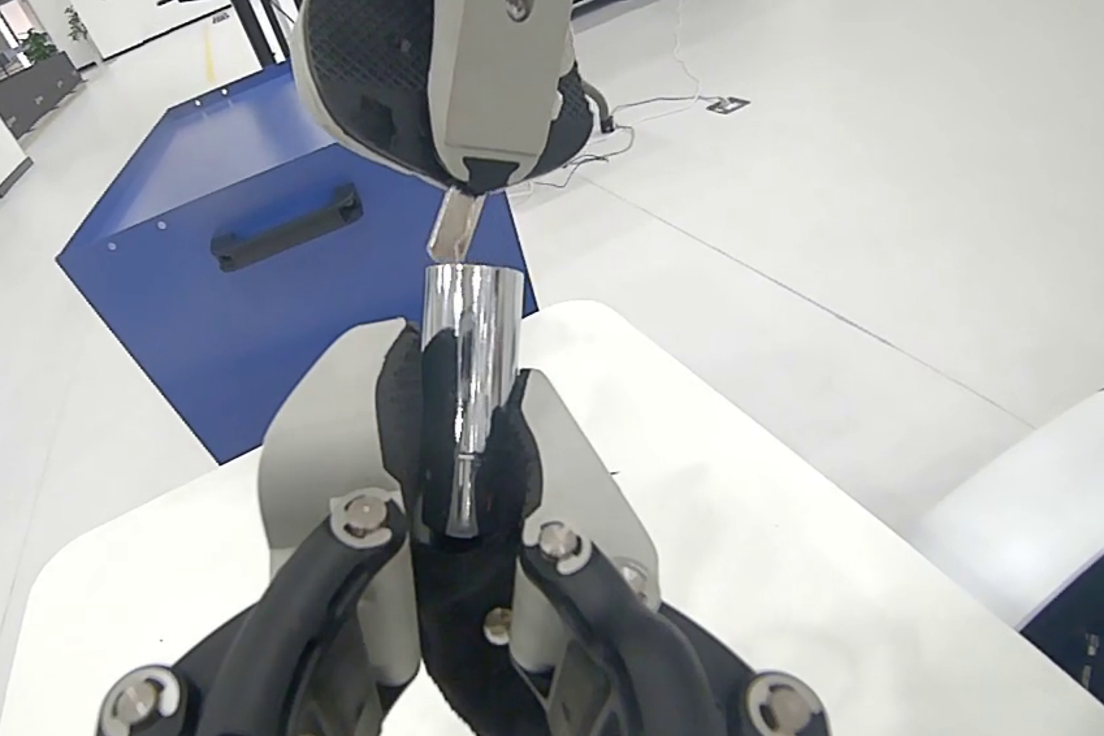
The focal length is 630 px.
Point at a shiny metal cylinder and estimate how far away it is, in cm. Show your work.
Location: (476, 304)
Opposite edges: (459, 536), (475, 264)
Span in pixels = sqrt((475 - 459)^2 + (536 - 264)^2) = 272 px
True span: about 5.0 cm
Distance = focal length * true span / span in pixels = 630 * 5.0 / 272 = 11.6 cm
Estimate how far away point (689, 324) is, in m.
1.549
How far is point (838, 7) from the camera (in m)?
2.913
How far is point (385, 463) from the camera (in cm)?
9.5
